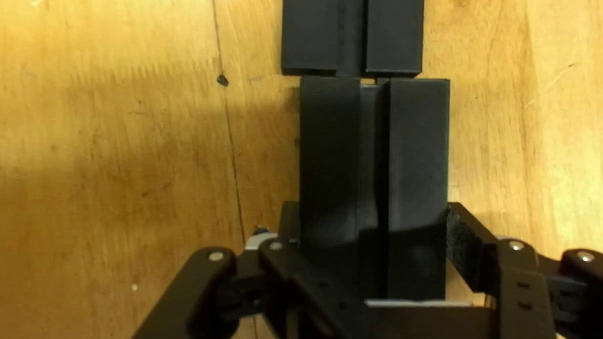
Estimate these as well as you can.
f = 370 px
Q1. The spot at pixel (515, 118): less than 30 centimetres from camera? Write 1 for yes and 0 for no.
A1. 1

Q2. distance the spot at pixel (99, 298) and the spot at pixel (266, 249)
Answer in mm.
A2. ~107 millimetres

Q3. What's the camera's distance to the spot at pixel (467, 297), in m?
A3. ~0.180 metres

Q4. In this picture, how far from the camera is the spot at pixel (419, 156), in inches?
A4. ~6.0 inches

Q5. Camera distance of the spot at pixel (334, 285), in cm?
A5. ~9.4 centimetres

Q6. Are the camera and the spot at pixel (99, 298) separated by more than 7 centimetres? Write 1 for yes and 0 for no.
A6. 1

